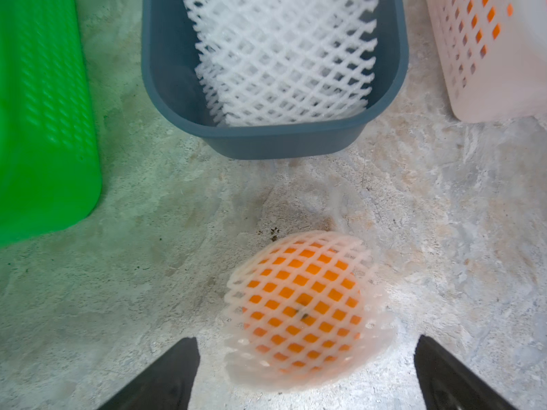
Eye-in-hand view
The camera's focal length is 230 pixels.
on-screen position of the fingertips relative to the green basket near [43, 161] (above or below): below
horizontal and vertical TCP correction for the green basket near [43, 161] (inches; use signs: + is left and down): (+6.2, -2.1)
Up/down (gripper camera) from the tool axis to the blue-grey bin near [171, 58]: up
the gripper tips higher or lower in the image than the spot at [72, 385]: higher
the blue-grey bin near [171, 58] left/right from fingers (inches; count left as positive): +3.7
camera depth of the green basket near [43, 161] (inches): 5.4
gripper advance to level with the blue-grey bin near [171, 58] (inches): 4.8
